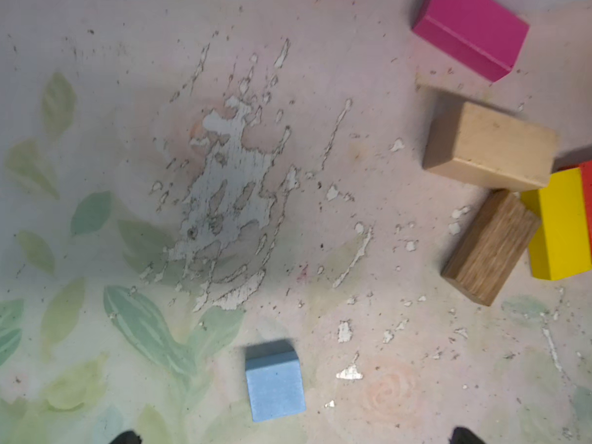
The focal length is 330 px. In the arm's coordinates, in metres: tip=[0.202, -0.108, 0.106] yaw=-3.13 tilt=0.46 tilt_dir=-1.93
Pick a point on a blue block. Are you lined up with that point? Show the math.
Blue block: at (272, 374)
Where the gripper would land: (264, 332)
Gap right in the picture ≈ 0.004 m
Gap up in the picture ≈ -0.017 m
Picture right, in the arm's axes = (cos(yaw), sin(yaw)) = (cos(-3.13), sin(-3.13)) = (-1.000, -0.012)
Picture up, in the arm's axes = (-sin(yaw), cos(yaw)) = (0.012, -1.000)
Move = gap right × picture right + gap up × picture up = 0.004 × (-1.000, -0.012) + (-0.017) × (0.012, -1.000) = (-0.004, 0.017) m
Goal = tip + move = (0.202, -0.108) + (-0.004, 0.017) = (0.198, -0.091) m
Distance to move = √((-0.004)² + 0.017²) = 0.017 m
Lined up (within 0.02 m)? 0.017 < 0.02, so yes
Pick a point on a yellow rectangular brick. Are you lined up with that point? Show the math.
Yellow rectangular brick: at (561, 255)
Where the gripper would land: (264, 332)
Gap right in the picture ≈ 0.177 m
Gap up in the picture ≈ 0.041 m
Picture right, in the arm's axes = (cos(yaw), sin(yaw)) = (cos(-3.13), sin(-3.13)) = (-1.000, -0.012)
Picture up, in the arm's axes = (-sin(yaw), cos(yaw)) = (0.012, -1.000)
Move = gap right × picture right + gap up × picture up = 0.177 × (-1.000, -0.012) + 0.041 × (0.012, -1.000) = (-0.177, -0.043) m
Goal = tip + move = (0.202, -0.108) + (-0.177, -0.043) = (0.025, -0.151) m
Distance to move = √((-0.177)² + (-0.043)²) = 0.182 m
Lined up (within 0.02 m)? 0.182 ≥ 0.02, so no
